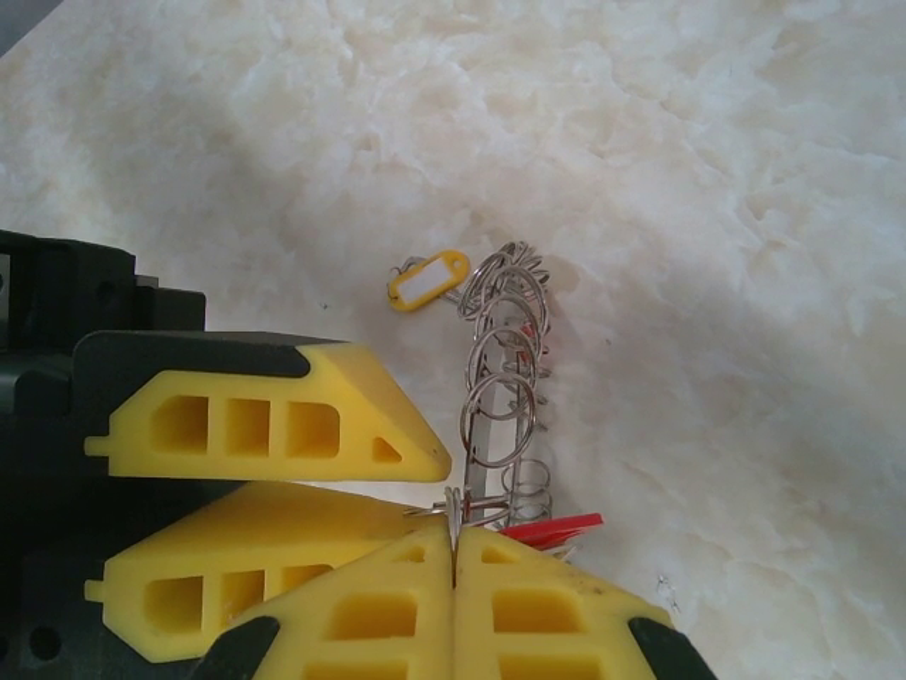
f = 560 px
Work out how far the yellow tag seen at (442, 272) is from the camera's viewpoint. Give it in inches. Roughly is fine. 12 inches
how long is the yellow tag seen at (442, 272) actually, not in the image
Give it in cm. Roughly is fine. 5 centimeters
